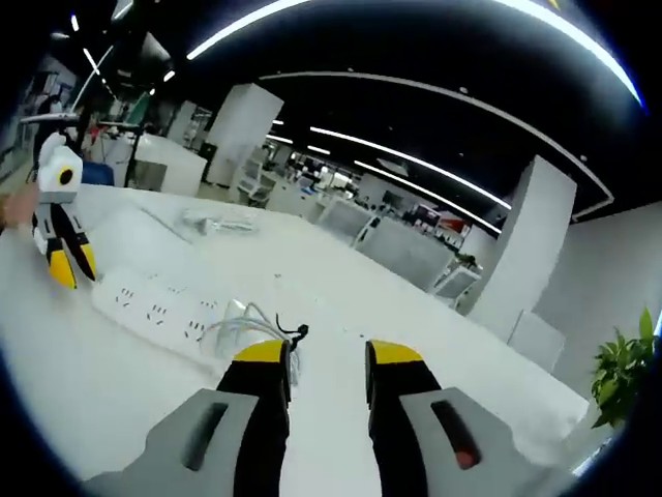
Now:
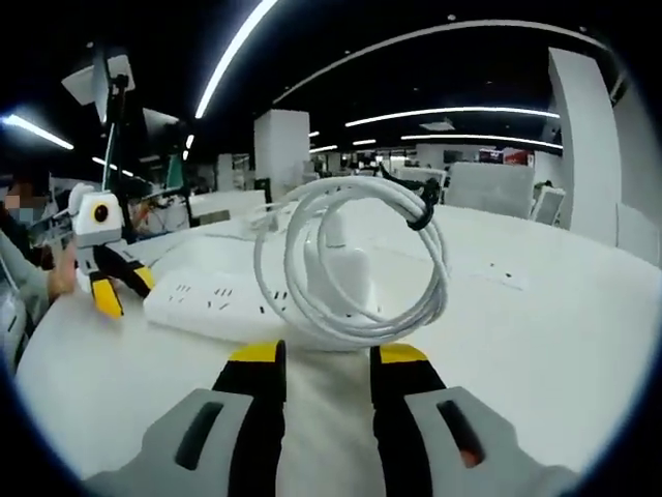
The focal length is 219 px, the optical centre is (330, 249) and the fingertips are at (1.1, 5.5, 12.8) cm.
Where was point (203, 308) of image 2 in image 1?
[143, 317]
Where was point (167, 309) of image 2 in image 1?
[113, 307]
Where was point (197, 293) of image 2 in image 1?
[138, 301]
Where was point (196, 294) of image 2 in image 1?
[137, 301]
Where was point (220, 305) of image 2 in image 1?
[157, 321]
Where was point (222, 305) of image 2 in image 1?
[158, 321]
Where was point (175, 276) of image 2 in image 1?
[120, 276]
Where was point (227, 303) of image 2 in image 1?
[161, 321]
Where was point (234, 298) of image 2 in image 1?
[166, 317]
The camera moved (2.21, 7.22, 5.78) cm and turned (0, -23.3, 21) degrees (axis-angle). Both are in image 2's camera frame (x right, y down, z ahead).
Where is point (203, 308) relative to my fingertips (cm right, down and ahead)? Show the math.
Same point in image 1: (143, 317)
Lens distortion: too large to triangulate
Depth ≈ 14.5 cm
Right of the camera ≈ -9.8 cm
Down from the camera ≈ 4.6 cm
From the fingertips = (right, down, depth) - fingertips = (-9.8, 4.6, 14.5) - (1.1, 5.5, 12.8) = (-10.9, -0.9, 1.7) cm
Is that point where the fingertips would close? no
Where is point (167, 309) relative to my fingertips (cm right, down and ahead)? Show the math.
Same point in image 1: (113, 307)
Lens distortion: too large to triangulate
Depth ≈ 14.3 cm
Right of the camera ≈ -13.9 cm
Down from the camera ≈ 5.1 cm
From the fingertips = (right, down, depth) - fingertips = (-13.9, 5.1, 14.3) - (1.1, 5.5, 12.8) = (-15.0, -0.4, 1.5) cm
Is that point where the fingertips would close? no
